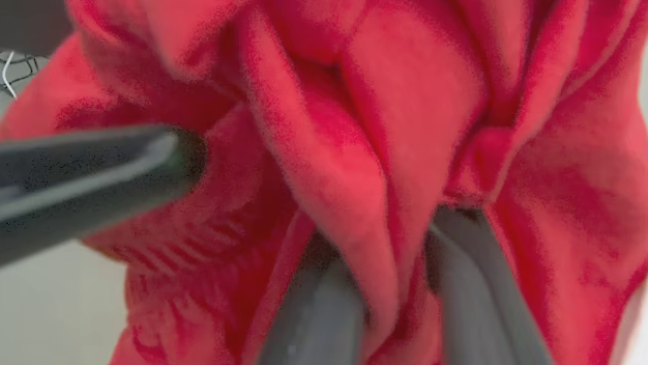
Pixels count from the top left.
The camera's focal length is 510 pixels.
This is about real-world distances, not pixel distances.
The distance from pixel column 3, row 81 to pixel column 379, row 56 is 1484 mm.
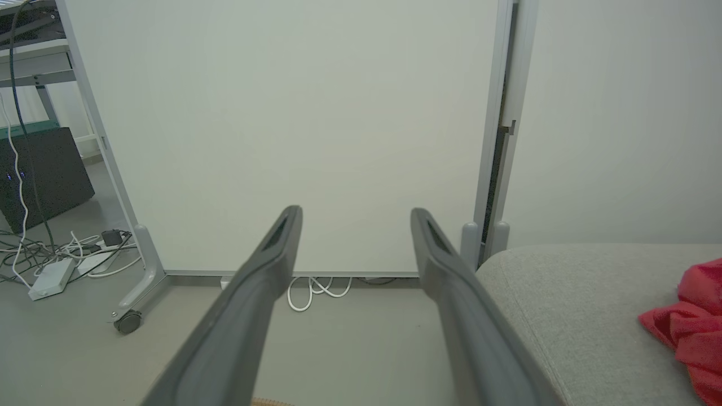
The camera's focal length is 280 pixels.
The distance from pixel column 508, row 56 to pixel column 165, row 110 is 809 mm.
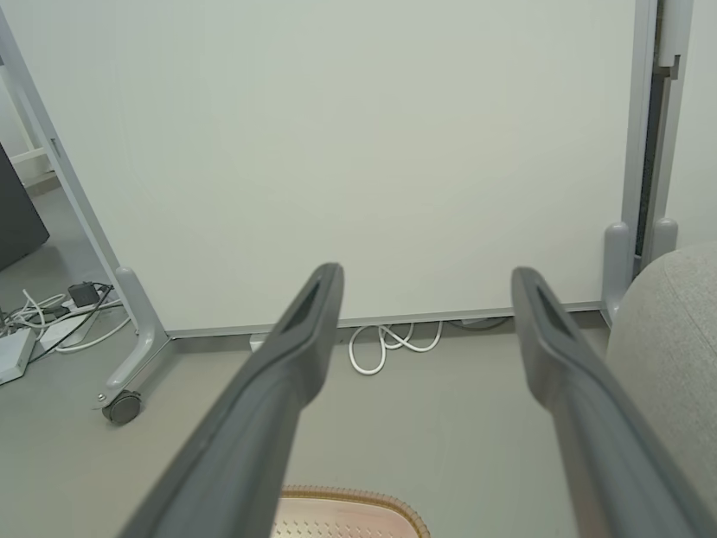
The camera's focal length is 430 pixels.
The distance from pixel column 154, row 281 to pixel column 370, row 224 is 482 mm.
